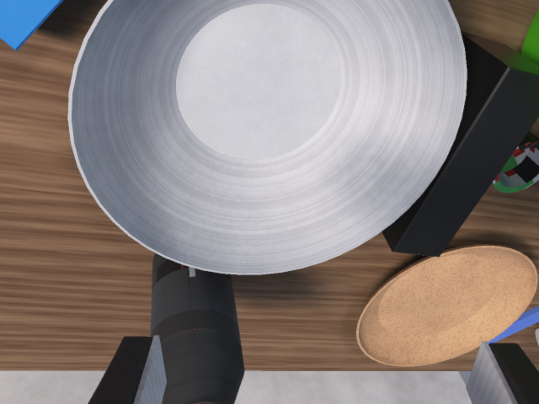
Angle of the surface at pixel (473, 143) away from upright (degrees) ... 90 deg
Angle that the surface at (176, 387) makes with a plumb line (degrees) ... 24 deg
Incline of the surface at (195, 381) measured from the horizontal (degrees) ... 66 deg
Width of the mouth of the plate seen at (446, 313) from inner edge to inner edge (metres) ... 0.13 meters
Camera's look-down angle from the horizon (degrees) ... 50 deg
